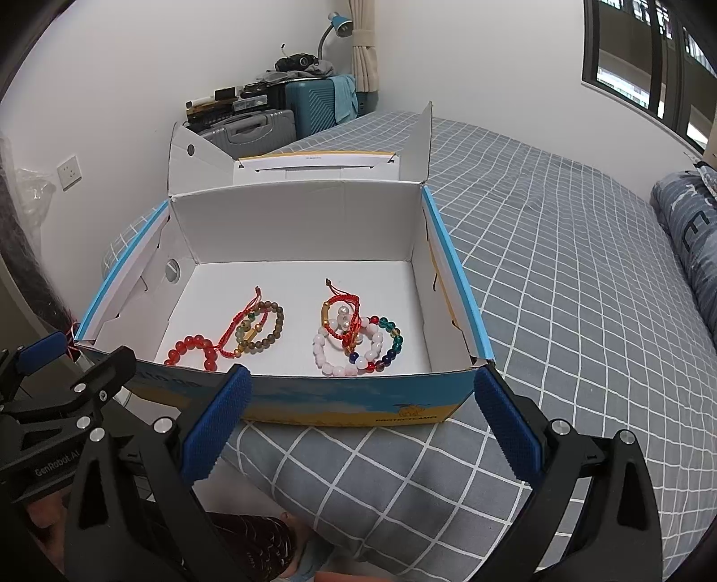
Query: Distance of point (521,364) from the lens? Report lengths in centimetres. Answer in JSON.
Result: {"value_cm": 26.2}
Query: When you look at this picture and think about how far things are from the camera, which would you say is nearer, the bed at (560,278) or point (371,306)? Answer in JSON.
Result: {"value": "point (371,306)"}
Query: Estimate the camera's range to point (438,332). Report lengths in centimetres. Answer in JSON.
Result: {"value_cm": 24.5}
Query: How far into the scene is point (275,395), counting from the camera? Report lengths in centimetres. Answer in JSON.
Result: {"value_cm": 16.2}
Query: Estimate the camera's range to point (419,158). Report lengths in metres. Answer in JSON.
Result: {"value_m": 0.341}
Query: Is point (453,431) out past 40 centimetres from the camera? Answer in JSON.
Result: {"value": false}
